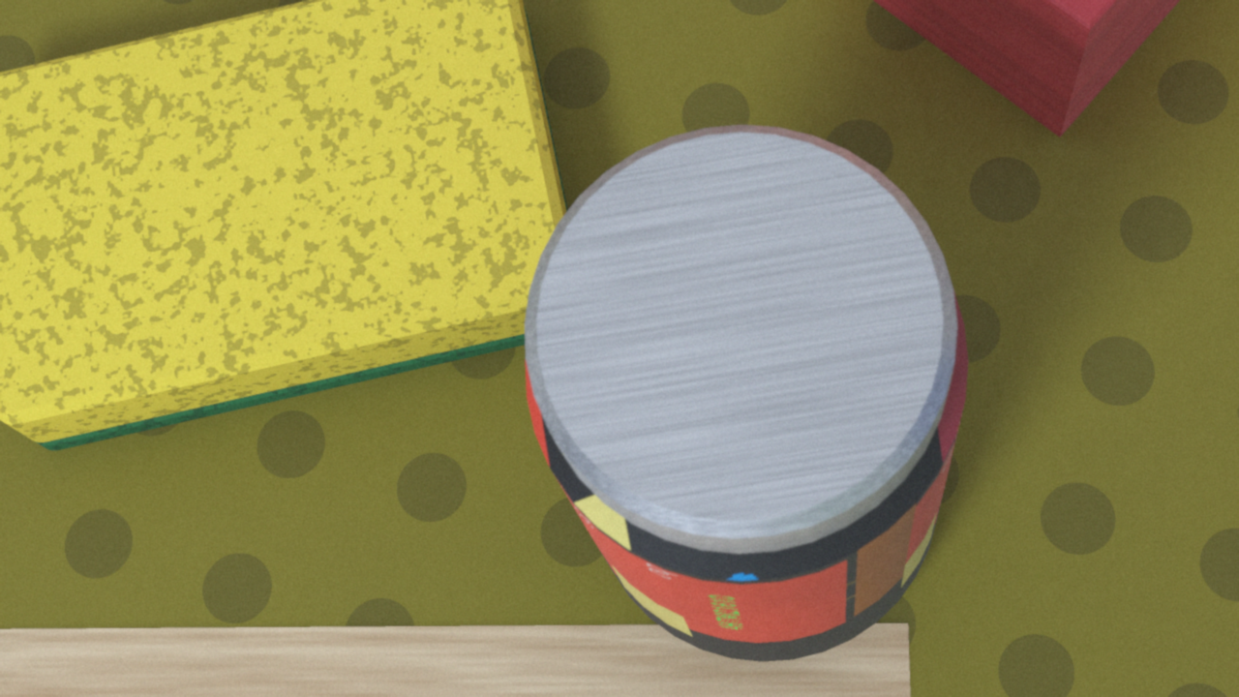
Question: Compared to 1 inch, is the jar located at column 749, row 385 wider? Yes or no?
Answer: yes

Question: Find the distance between the sponge located at column 267, row 210 and the camera. Measure in inches. Just the number.
Answer: 15.1

Question: Estimate how far from the lens the jar located at column 749, row 385 is. Measure in inches. Just the number.
Answer: 10.7

